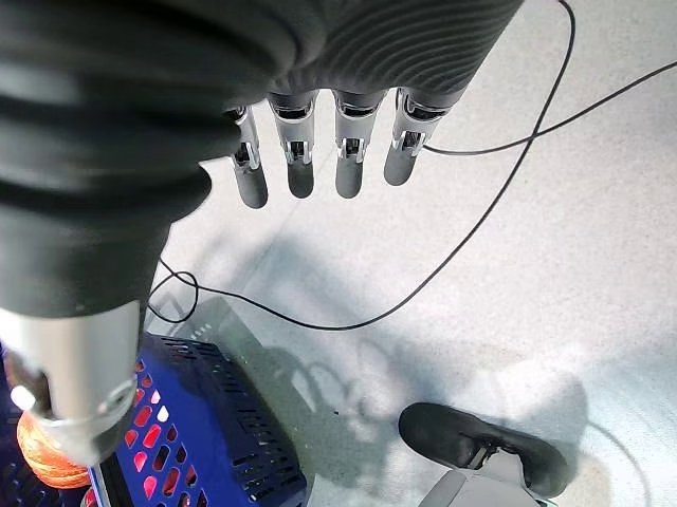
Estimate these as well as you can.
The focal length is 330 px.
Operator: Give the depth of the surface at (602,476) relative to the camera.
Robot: 407 mm, roughly.
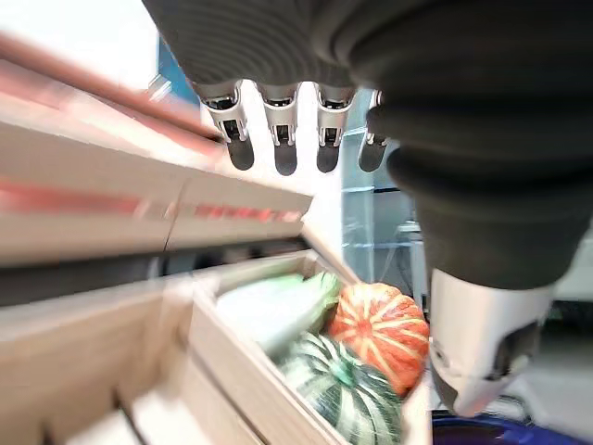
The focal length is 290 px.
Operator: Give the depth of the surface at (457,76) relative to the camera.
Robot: 47 mm, roughly.
